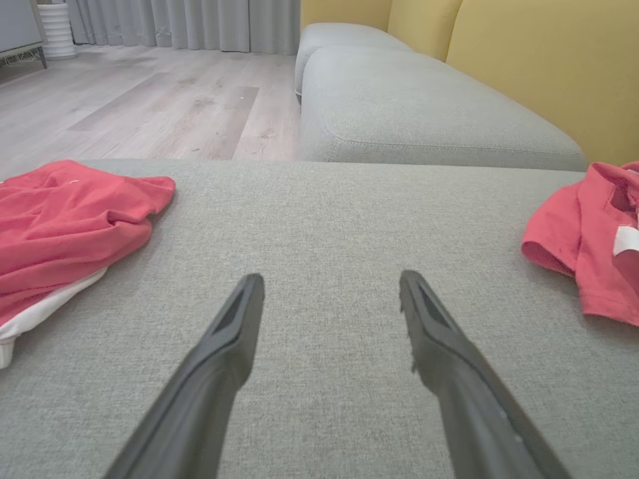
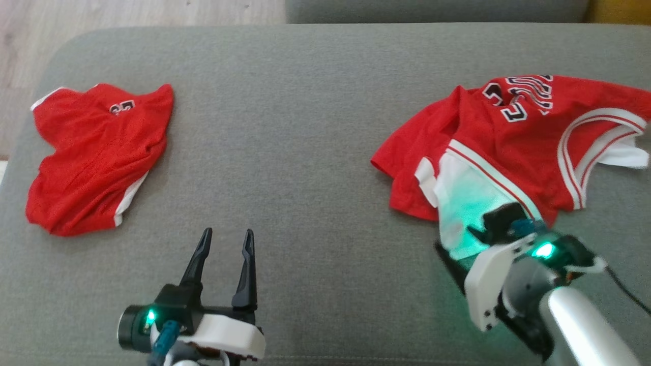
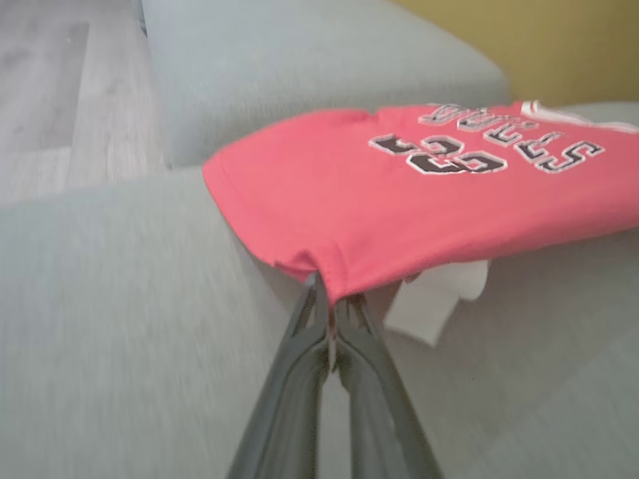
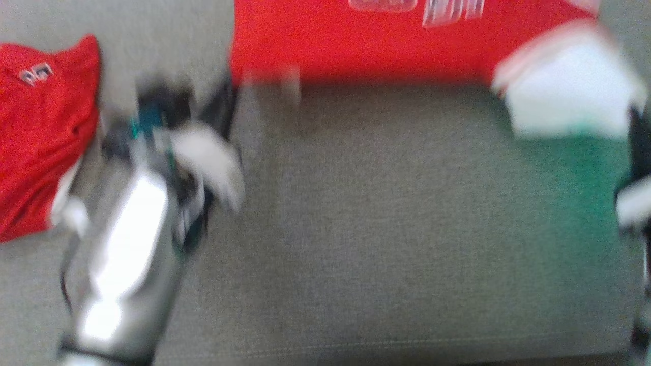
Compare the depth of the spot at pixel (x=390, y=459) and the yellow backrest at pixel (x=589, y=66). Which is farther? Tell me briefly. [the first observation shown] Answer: That would be the yellow backrest at pixel (x=589, y=66).
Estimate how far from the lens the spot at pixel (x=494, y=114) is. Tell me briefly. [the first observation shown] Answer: 0.754 m.
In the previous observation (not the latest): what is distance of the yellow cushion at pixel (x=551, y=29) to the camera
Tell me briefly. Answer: Roughly 0.568 m from the viewpoint.
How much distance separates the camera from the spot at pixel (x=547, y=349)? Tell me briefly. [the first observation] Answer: Roughly 0.210 m from the viewpoint.
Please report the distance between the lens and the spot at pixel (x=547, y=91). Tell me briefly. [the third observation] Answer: It's about 0.607 m away.
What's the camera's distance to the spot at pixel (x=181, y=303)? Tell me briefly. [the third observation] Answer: Depth: 0.185 m.
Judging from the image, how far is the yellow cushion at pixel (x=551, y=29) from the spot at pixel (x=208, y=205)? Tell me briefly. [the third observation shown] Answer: That's roughly 0.653 m.
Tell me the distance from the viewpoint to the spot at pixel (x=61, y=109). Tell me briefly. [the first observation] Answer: Close to 1.722 m.
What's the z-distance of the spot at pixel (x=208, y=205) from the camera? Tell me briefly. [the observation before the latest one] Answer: Roughly 0.245 m from the viewpoint.
